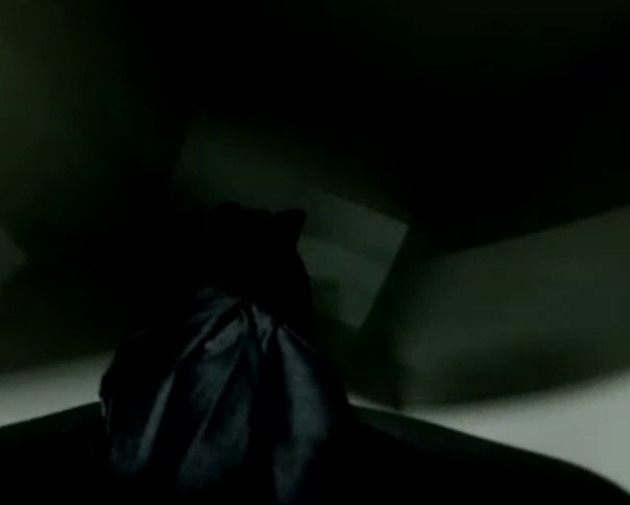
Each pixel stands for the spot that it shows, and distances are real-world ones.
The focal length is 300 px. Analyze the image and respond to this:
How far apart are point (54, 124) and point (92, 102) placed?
0.03m

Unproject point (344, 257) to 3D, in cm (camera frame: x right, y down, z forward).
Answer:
(3.3, 0.5, 34.3)

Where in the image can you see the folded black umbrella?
(221, 388)

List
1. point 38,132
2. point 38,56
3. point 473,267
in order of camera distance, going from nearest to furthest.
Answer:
point 38,56 < point 38,132 < point 473,267

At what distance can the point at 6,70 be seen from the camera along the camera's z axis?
0.262 feet

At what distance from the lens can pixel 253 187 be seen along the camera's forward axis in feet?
1.01

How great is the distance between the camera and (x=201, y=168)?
29.5cm

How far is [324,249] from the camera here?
337 mm

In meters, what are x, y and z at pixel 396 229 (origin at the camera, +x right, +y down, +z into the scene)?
(0.091, -0.025, 0.347)

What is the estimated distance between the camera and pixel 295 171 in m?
0.31

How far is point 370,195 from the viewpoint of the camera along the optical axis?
33.2cm

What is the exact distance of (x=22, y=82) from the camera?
0.300ft

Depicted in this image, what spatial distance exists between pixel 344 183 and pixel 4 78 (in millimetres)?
298

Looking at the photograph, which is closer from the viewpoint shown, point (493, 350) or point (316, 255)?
point (493, 350)

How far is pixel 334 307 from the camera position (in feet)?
1.14

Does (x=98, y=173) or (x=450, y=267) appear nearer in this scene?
(x=98, y=173)

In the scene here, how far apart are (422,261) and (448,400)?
0.14 metres

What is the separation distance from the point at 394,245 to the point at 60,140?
0.33m
